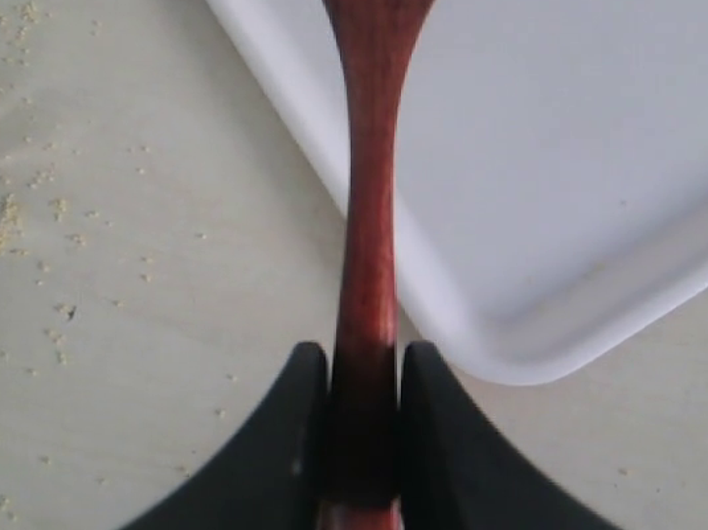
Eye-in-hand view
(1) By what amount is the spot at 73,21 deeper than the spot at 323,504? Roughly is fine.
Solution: Approximately 6 inches.
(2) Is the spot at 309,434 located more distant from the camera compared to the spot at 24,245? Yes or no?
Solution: No.
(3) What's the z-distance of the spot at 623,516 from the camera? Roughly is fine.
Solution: Approximately 7 inches.
